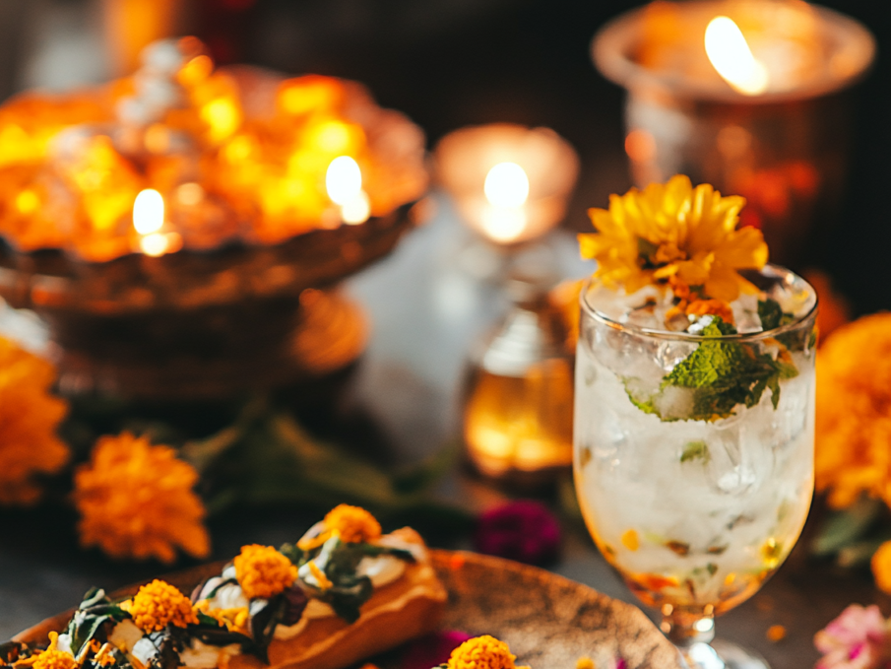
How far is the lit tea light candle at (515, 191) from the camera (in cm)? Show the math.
Edges: (434, 173), (578, 173)
Actual span ≈ 7.6 cm
Span in the image = 578 - 434 = 144 px
Focal length ≈ 2900 px
Distance = focal length · actual span / span in the image = 2900 · 7.6 / 144 = 153.1 cm
